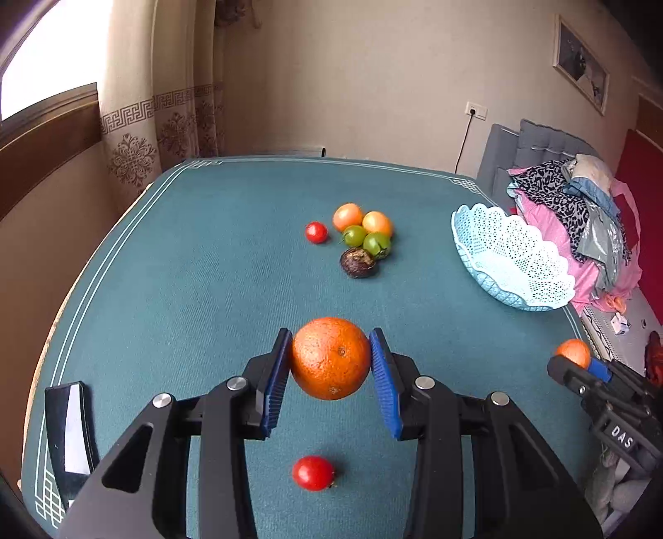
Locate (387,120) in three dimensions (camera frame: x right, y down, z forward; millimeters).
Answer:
(347, -889, 1281)

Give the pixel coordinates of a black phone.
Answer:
(68, 435)

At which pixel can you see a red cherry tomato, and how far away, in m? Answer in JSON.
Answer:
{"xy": [316, 231], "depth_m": 0.317}

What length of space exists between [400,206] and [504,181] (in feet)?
4.72

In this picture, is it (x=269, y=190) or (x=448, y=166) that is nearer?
(x=269, y=190)

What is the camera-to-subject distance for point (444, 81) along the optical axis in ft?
3.58

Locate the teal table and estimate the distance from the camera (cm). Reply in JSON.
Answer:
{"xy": [187, 290], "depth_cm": 24.9}

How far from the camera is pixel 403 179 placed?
0.52 m

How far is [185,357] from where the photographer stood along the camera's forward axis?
0.20 metres

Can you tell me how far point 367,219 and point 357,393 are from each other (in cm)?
21.6

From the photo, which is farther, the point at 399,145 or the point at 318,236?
the point at 399,145

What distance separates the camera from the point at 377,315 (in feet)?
0.85

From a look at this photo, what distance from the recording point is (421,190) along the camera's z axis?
49.0 cm

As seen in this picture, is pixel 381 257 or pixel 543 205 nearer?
pixel 381 257

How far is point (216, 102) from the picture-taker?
1.02 metres

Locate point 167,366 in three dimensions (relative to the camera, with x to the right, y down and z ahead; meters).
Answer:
(-0.148, 0.086, 0.188)

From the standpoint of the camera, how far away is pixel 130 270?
25.5 cm

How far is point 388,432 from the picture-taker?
17.6cm

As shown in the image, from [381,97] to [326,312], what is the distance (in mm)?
1418

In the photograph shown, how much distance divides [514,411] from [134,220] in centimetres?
47.3
